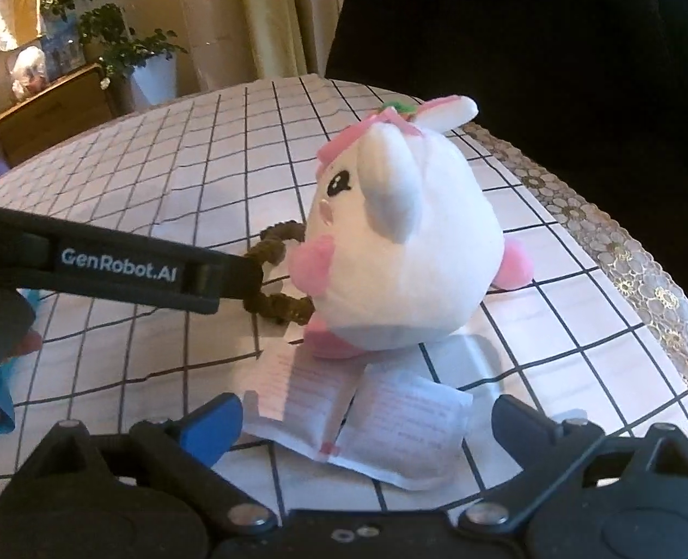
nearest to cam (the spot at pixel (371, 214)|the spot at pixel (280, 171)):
The spot at pixel (371, 214)
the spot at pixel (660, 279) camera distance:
0.191 meters
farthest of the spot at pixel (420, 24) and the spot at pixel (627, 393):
The spot at pixel (420, 24)
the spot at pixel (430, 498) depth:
0.129 meters
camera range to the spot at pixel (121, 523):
0.048 meters
